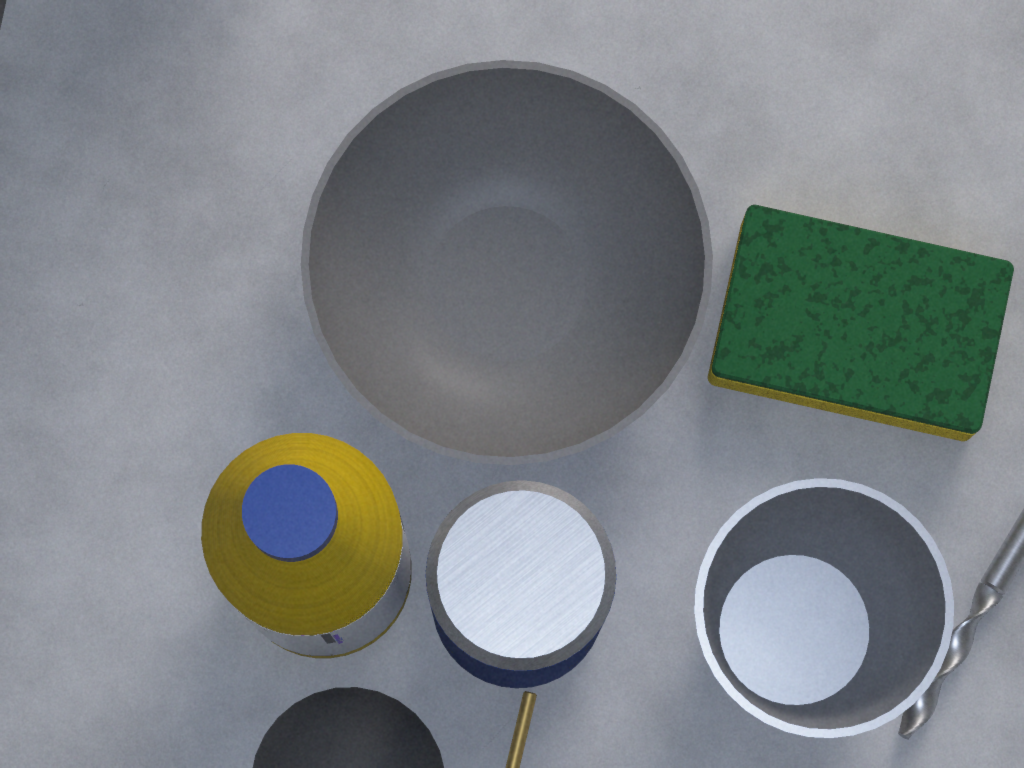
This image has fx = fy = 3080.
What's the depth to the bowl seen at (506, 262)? The depth at the bowl seen at (506, 262) is 1.197 meters.
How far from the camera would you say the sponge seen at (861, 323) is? The picture puts the sponge seen at (861, 323) at a depth of 1.170 meters.
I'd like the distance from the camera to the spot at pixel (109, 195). The depth at the spot at pixel (109, 195) is 1.204 meters.
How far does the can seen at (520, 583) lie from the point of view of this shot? The depth at the can seen at (520, 583) is 1.060 meters.
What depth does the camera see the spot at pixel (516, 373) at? The z-distance from the camera to the spot at pixel (516, 373) is 1.190 meters.
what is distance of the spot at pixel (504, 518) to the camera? The depth of the spot at pixel (504, 518) is 1.064 meters.
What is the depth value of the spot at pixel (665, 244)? The spot at pixel (665, 244) appears at a camera distance of 1.179 meters.
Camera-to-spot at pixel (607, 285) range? From the lens, the spot at pixel (607, 285) is about 1.195 meters away.
